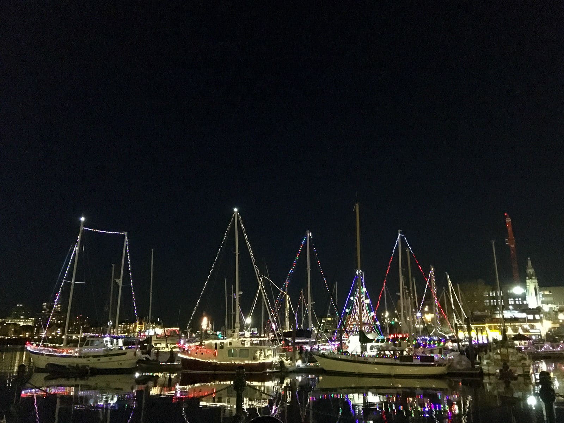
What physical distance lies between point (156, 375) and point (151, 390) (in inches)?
370

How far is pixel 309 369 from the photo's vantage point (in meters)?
37.6

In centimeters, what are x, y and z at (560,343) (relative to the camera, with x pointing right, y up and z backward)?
(4000, -1898, -6269)

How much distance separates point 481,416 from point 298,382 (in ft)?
46.8

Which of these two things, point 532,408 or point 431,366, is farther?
point 431,366

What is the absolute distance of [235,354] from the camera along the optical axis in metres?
34.4

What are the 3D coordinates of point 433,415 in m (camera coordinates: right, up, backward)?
(5.88, -7.93, -16.98)

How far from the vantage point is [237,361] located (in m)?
34.1

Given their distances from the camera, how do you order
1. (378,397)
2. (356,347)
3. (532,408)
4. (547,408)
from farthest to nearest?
(356,347), (378,397), (532,408), (547,408)

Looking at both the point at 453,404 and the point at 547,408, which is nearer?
the point at 547,408

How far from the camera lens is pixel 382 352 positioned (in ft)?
110

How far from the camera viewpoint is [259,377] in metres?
32.4

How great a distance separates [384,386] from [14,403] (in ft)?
65.3

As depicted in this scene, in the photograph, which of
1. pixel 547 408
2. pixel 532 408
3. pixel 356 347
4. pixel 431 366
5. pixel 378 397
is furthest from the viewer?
pixel 356 347

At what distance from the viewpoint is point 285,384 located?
91.4 feet

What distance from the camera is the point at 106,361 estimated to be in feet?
125

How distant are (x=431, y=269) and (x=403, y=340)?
101ft

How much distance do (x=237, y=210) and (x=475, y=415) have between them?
90.3 ft

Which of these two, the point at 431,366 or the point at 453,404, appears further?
the point at 431,366

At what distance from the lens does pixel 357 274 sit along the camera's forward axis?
40406mm

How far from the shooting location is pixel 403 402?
66.6 feet

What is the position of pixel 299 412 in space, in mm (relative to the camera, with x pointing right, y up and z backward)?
(710, -8164, -17734)

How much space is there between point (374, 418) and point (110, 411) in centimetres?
1065
